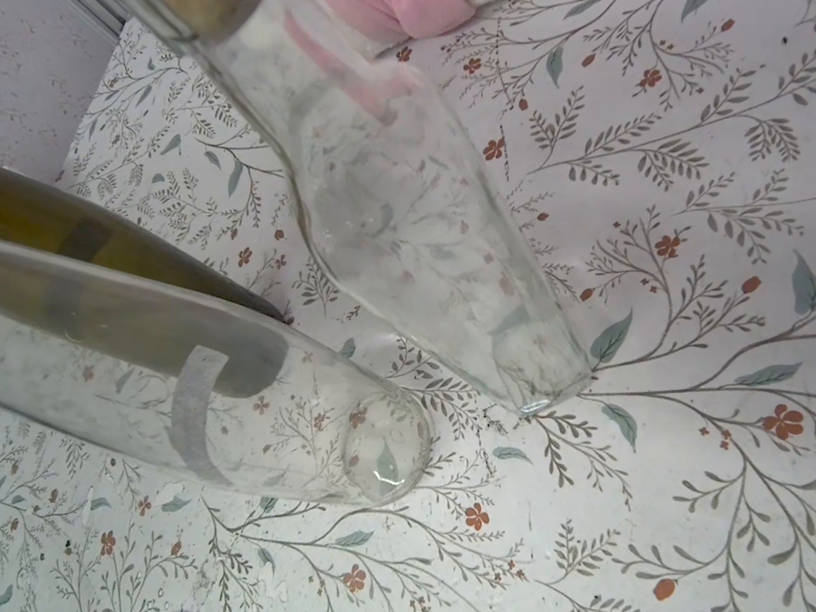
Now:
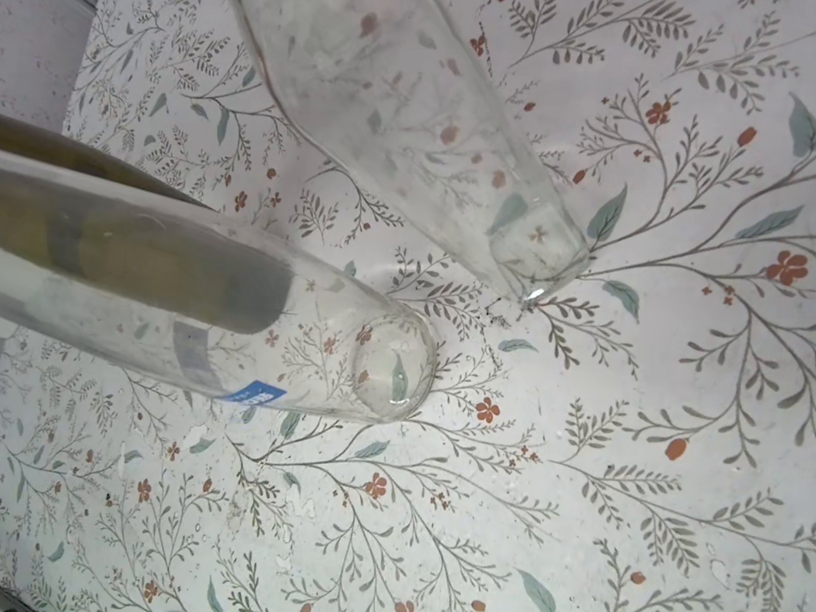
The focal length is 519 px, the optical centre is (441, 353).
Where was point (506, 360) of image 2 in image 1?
[500, 467]
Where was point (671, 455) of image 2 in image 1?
[659, 594]
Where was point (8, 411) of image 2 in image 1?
out of view
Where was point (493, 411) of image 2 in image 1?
[482, 518]
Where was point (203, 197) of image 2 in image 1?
[206, 247]
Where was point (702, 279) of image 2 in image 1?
[700, 418]
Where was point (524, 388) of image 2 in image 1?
[516, 500]
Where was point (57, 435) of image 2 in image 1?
[21, 468]
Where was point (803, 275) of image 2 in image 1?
[798, 432]
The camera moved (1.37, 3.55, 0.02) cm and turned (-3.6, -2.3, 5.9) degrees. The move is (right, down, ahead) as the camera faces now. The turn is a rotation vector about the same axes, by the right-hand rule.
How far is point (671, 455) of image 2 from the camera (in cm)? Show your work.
Match in image 1: (659, 594)
Lens distortion: small, but non-square pixels can throw off triangulation
Depth ≈ 25.5 cm
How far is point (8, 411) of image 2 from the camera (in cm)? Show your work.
Match in image 1: out of view, so can't triangulate
Depth ≈ 60.6 cm
